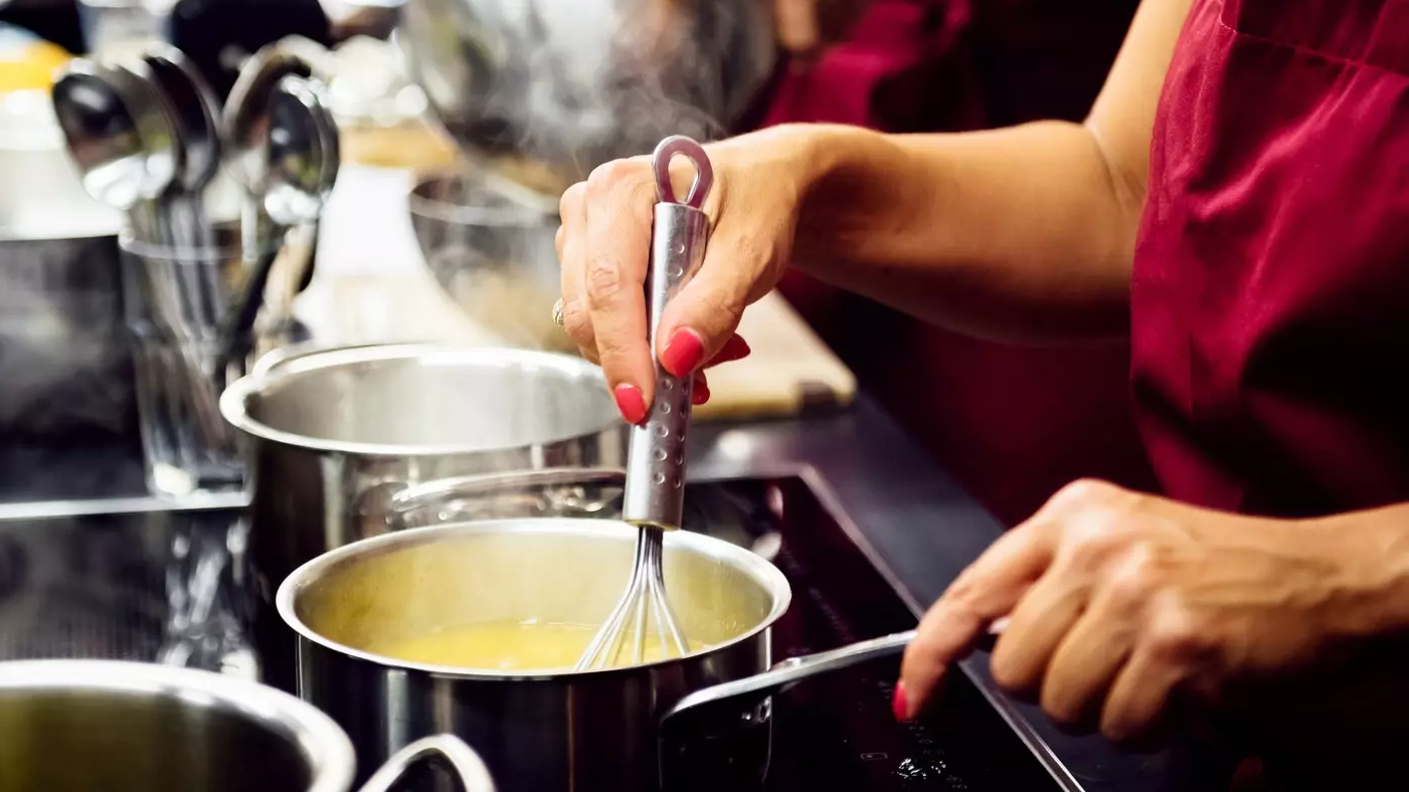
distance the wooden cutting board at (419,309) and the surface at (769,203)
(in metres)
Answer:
0.57 metres
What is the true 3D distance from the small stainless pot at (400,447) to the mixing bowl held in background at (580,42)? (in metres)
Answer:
0.37 metres
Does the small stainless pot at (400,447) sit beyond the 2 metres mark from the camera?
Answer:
no
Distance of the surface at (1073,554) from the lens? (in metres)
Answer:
0.85 metres
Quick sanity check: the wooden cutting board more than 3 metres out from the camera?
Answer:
no
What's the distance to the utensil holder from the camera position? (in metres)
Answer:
1.21 metres
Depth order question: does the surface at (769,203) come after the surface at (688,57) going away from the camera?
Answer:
no
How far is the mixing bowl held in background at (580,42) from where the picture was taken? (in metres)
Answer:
1.32 metres
